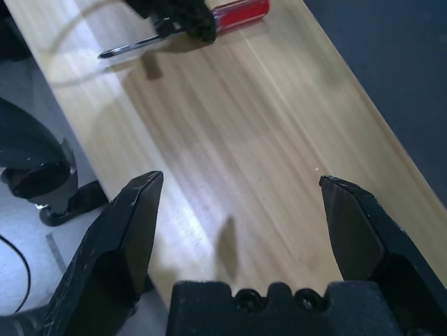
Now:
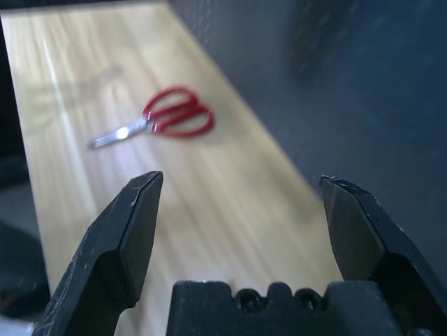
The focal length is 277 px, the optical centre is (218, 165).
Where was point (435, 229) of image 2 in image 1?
out of view
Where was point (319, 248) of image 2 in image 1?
[346, 111]
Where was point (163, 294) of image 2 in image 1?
[202, 155]
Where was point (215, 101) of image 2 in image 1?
out of view
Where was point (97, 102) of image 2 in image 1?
out of view
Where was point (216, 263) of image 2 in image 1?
[250, 126]
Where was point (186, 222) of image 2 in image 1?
[214, 85]
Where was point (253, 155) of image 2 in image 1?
[278, 13]
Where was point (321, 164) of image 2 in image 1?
[358, 19]
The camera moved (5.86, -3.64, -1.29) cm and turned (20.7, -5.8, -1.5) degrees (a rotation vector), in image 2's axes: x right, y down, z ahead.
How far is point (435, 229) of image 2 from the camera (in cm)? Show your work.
In image 1: out of view, so can't triangulate
Estimated depth ≈ 21.7 cm
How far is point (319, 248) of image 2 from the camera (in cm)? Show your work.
In image 1: (346, 111)
Lens distortion: small
Corrected for the turn = (346, 111) rotated by (-20.7, 5.8, 1.5) degrees = (382, 216)
Parallax in x = 382 − 319 = 63 px
Pixels from centre = 382 − 218 = 164 px
Depth = (focal length × move right − pixels from centre × move ahead) / parallax = (277 × 5.86 − 164 × (-1.29)) / 63 = (1623.22 − (-211.56)) / 63 = 1834.78 / 63 = 29.1 cm
